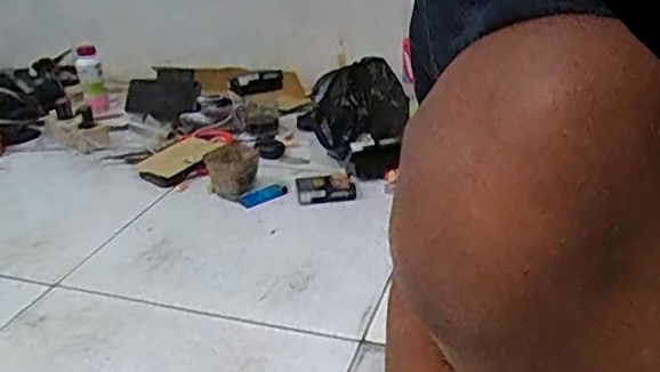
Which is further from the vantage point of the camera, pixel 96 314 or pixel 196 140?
pixel 196 140

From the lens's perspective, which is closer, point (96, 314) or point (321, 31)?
point (96, 314)

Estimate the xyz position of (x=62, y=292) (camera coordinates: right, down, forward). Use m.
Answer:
(-0.332, 0.132, 0.806)

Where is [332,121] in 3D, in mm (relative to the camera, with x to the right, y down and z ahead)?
(5, -109, 1097)

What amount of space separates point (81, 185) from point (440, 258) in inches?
38.05

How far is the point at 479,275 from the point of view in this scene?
0.711ft

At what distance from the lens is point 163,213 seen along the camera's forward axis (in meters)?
1.009

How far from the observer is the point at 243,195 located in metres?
1.018

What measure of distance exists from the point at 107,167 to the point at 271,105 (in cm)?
33.9

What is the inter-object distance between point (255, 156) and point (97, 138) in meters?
0.388

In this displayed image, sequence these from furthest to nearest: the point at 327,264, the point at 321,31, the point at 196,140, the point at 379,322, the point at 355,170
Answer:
1. the point at 321,31
2. the point at 196,140
3. the point at 355,170
4. the point at 327,264
5. the point at 379,322

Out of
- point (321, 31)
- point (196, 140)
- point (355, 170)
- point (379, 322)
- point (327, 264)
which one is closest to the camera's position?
point (379, 322)

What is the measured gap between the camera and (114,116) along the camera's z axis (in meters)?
1.444

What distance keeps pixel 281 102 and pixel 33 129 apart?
1.682 feet

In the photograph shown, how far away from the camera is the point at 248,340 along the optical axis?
2.338ft

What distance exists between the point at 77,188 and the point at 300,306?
0.503 m

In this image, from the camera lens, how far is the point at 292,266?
83.5cm

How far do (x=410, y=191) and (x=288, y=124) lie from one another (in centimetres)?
107.9

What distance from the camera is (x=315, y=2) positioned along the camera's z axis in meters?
1.480

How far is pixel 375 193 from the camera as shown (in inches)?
39.71

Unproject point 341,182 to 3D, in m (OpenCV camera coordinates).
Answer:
(0.019, -0.006, 1.022)

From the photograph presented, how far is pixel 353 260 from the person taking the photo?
83.2 cm

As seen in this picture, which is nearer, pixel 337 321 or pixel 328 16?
pixel 337 321
